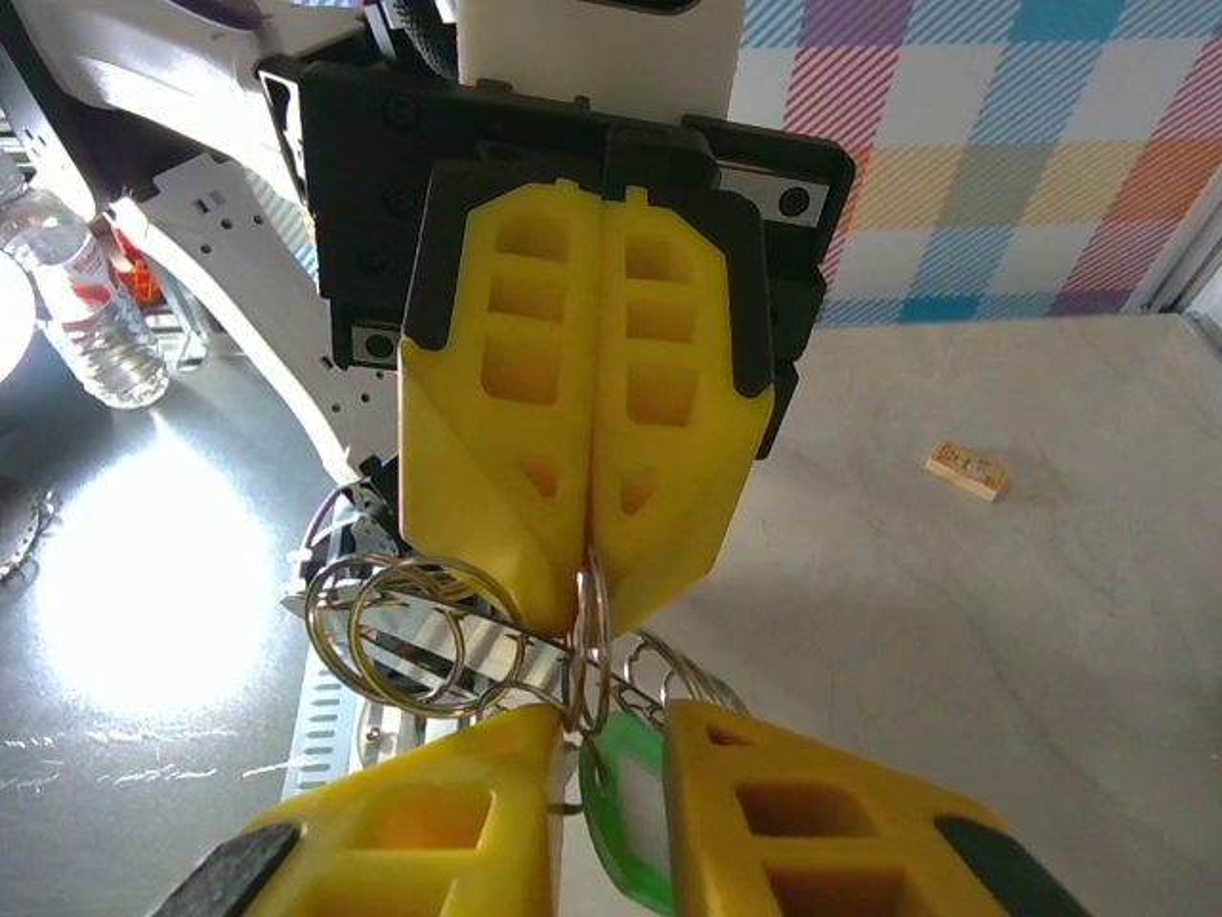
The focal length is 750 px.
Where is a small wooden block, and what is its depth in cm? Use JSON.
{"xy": [951, 459], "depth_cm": 63.5}
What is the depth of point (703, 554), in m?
0.10
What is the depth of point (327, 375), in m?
0.43
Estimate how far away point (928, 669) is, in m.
0.53
